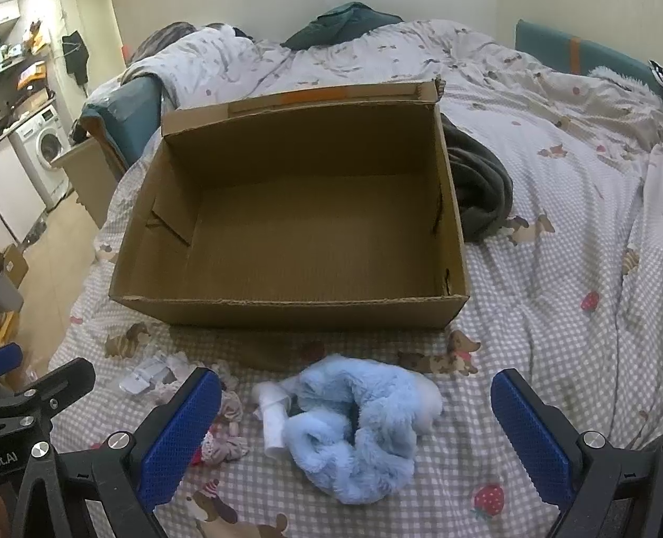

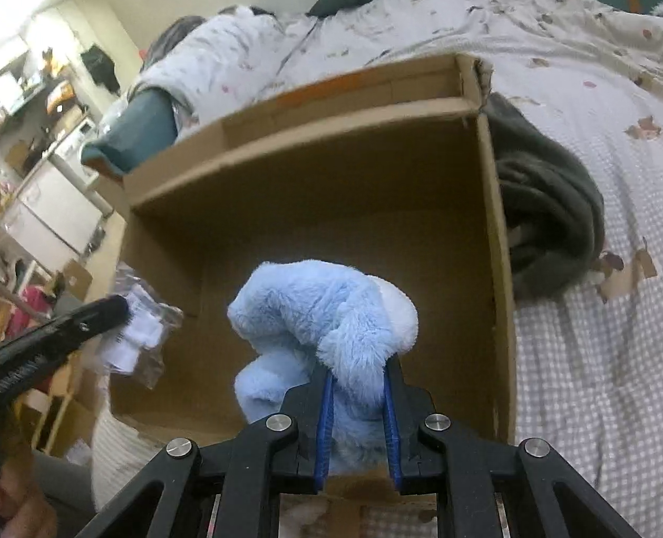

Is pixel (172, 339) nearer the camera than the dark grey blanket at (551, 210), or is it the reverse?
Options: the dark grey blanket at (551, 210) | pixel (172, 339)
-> the dark grey blanket at (551, 210)
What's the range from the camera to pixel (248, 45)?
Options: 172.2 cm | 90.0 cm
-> 90.0 cm
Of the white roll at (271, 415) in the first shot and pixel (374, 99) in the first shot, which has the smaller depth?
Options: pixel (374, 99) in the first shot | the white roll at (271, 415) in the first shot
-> the white roll at (271, 415) in the first shot
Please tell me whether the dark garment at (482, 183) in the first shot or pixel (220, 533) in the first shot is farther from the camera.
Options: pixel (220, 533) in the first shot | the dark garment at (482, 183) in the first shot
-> the dark garment at (482, 183) in the first shot
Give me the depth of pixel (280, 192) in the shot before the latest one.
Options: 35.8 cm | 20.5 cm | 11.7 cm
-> 35.8 cm
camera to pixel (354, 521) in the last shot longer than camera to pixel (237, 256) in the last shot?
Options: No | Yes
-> No
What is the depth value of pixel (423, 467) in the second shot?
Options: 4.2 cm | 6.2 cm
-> 6.2 cm
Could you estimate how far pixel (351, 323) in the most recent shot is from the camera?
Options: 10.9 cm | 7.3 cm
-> 10.9 cm
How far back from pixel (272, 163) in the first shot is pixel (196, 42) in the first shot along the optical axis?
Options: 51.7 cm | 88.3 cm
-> 51.7 cm
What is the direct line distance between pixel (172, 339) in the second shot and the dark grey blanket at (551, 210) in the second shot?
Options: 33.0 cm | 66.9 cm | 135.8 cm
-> 33.0 cm
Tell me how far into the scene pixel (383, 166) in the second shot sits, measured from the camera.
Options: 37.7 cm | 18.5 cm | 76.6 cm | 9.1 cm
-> 18.5 cm
